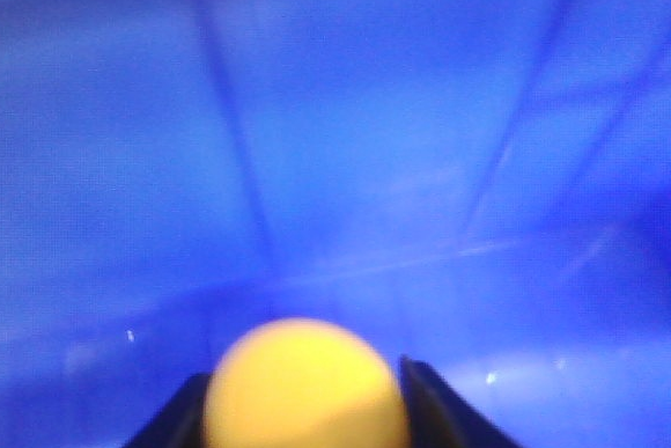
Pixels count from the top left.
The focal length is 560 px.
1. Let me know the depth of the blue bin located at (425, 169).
15.0 centimetres.
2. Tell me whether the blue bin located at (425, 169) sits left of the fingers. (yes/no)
No.
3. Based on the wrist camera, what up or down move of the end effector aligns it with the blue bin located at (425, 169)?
3.9 centimetres up.
